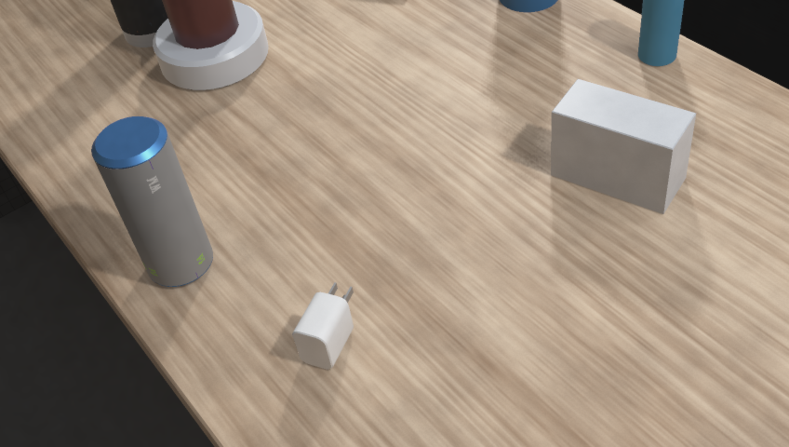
Tell me how far it is between the can at 153,199 and the plug at 324,329.
1) 876 millimetres 2) 488 millimetres 3) 151 millimetres 4) 272 millimetres
3

the depth at the can at 153,199?
1) 173 millimetres 2) 334 millimetres 3) 1245 millimetres 4) 645 millimetres
4

what is distance of the box at 621,144 to the camera
1) 3181 millimetres 2) 685 millimetres 3) 1477 millimetres
2

How far do you reckon the spot at 141,209 is from the box at 621,144?
1) 169 millimetres 2) 352 millimetres
2

The spot at 684,175 — depth?
1) 724 millimetres 2) 1076 millimetres
1

From where the camera sits, does the plug at 324,329 lie nearer than the spot at 252,180?
1) No 2) Yes
2

